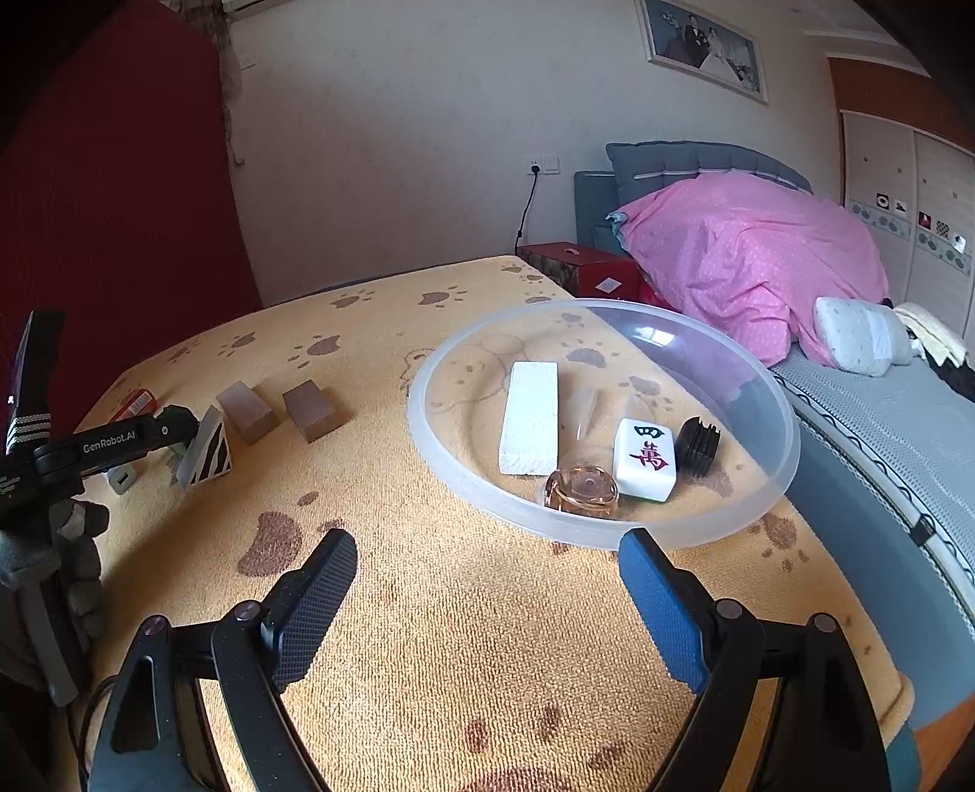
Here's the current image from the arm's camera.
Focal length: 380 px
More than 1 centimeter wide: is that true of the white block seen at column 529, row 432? yes
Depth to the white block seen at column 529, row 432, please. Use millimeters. approximately 199 millimeters
